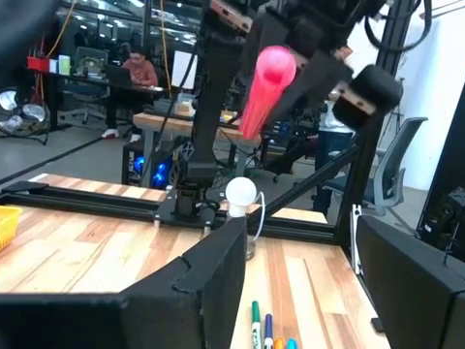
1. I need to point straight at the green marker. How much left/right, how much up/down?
Left 3.8 cm / down 28.6 cm.
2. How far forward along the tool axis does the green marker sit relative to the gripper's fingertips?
Approximately 23.7 cm.
